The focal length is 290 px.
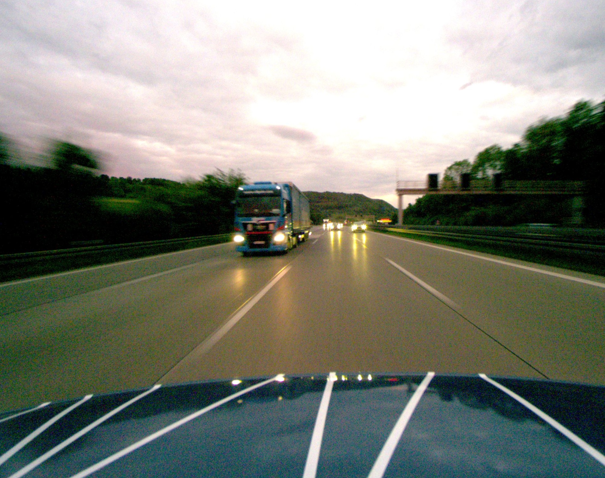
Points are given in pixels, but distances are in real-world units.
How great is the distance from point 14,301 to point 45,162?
11.5 metres

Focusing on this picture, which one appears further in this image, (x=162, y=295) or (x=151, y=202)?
(x=151, y=202)

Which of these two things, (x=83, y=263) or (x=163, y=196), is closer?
(x=83, y=263)

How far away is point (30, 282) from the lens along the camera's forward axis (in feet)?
33.9

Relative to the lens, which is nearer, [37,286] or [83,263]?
[37,286]

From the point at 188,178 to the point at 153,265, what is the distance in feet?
68.0

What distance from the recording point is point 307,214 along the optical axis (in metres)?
26.3

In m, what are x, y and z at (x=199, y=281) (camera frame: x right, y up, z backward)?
(-3.07, -1.27, -9.32)

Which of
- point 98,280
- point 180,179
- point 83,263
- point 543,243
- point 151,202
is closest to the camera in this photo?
point 98,280

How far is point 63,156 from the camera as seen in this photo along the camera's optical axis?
17516 millimetres

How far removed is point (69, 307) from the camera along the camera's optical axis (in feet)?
22.6

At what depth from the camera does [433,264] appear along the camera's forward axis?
10.5m

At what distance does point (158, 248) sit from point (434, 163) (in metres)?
31.9

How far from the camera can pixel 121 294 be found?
803cm

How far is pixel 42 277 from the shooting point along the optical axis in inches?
431

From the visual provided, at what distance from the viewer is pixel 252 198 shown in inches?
579

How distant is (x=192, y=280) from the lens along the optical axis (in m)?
9.40

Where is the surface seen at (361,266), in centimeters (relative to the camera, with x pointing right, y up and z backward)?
(225, -102, -1069)

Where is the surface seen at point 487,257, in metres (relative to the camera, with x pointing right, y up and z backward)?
(7.83, -0.78, -11.53)

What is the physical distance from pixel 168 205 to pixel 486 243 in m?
26.7

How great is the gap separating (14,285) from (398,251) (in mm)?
14924

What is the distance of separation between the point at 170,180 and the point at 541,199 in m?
53.7

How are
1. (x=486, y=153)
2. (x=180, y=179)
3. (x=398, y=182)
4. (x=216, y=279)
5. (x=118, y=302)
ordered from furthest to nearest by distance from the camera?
(x=486, y=153) > (x=398, y=182) > (x=180, y=179) > (x=216, y=279) > (x=118, y=302)
